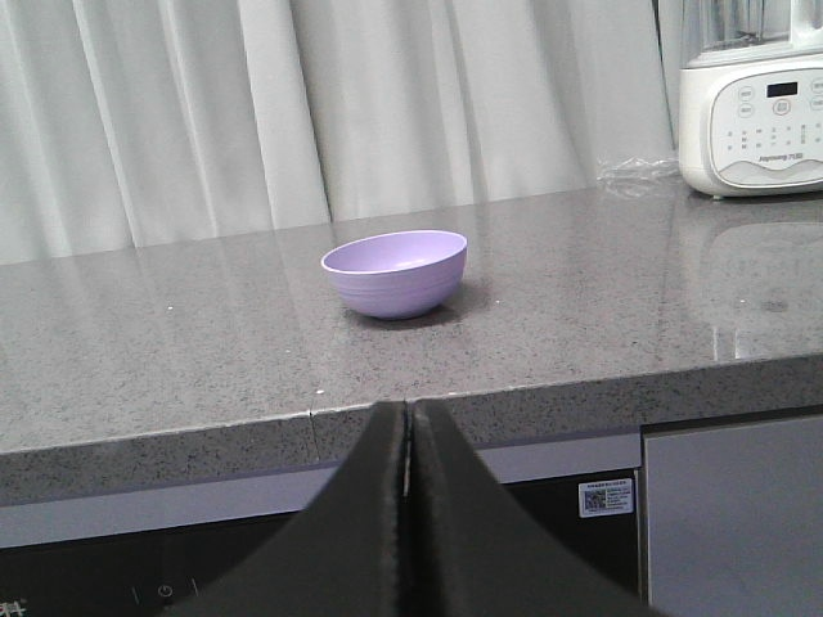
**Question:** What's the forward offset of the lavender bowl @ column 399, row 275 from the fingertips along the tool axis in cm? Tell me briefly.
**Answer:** 38.6 cm or so.

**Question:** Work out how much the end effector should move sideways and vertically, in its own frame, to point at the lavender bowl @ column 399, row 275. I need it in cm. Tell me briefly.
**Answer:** You'd move 0.5 cm left and 10.6 cm down.

